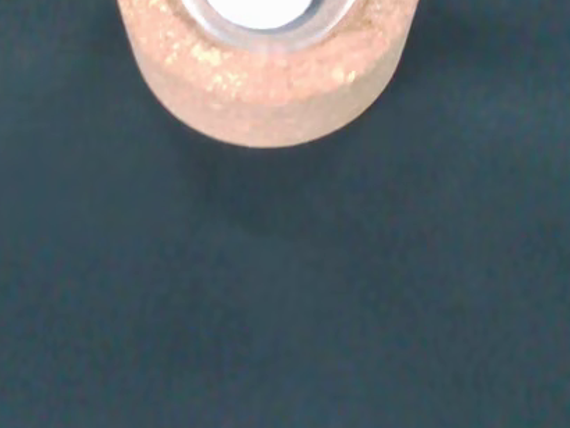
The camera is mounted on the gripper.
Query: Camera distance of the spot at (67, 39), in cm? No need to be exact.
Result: 24 cm.
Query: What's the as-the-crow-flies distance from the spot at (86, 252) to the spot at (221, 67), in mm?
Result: 61 mm.
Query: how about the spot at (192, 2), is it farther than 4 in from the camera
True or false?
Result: True.
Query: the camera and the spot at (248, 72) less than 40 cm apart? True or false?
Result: True.
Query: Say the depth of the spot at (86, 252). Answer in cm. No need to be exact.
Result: 22 cm.
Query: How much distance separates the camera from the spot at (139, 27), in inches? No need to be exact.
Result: 8 in.
